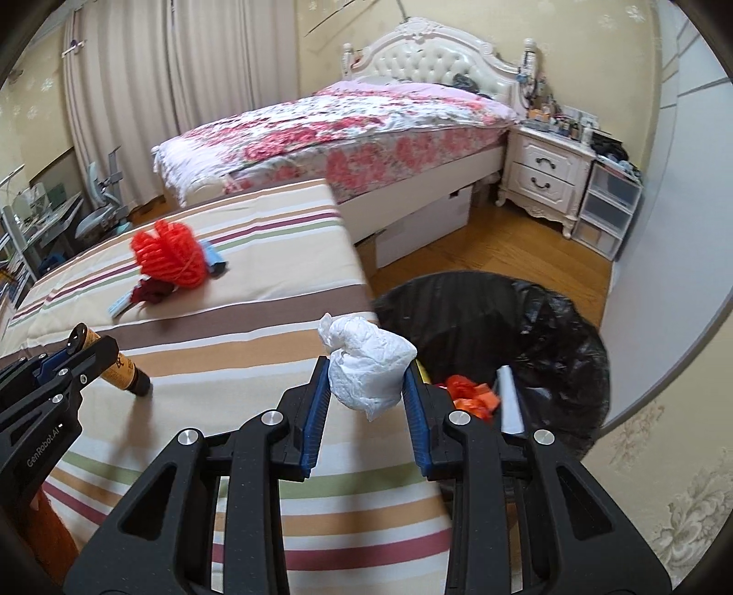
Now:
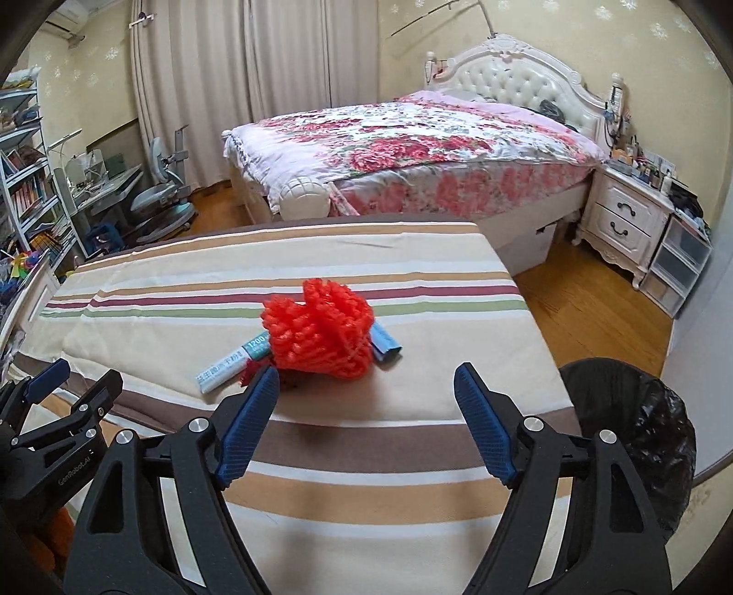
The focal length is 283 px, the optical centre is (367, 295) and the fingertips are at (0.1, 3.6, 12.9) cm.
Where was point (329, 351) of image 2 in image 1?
[167, 261]
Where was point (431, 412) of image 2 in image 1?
[238, 297]
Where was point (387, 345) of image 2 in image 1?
[214, 261]
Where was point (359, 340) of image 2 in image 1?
[190, 255]
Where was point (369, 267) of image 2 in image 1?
[226, 223]
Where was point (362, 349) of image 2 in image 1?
[194, 262]
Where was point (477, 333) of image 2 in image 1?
[289, 246]
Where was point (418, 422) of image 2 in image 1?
[228, 304]
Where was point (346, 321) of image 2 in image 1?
[173, 237]
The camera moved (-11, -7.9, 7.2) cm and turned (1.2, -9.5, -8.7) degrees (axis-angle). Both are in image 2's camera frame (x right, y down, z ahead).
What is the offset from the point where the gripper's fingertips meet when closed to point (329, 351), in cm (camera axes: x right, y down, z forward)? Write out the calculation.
Same point in image 1: (167, 261)
Lens distortion: too large to triangulate
Depth by eye ≈ 15.1 cm
Right of the camera = (x - centre x) * depth / focal length = (329 - 367) * 15.1 / 283 = -2.0 cm
Down from the camera = (y - centre y) * depth / focal length = (351 - 295) * 15.1 / 283 = 3.0 cm
From the fingertips = (right, down, depth) - fingertips = (-2.0, 3.0, 15.1) - (0.1, 3.6, 12.9) = (-2.1, -0.6, 2.2) cm
Is that point where the fingertips would close? no
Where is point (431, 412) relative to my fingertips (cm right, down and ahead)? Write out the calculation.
Same point in image 1: (238, 297)
Lens distortion: too large to triangulate
Depth by eye ≈ 16.1 cm
Right of the camera ≈ 3.9 cm
Down from the camera ≈ 7.2 cm
From the fingertips = (right, down, depth) - fingertips = (3.9, 7.2, 16.1) - (0.1, 3.6, 12.9) = (3.8, 3.6, 3.2) cm
Is that point where the fingertips would close? no
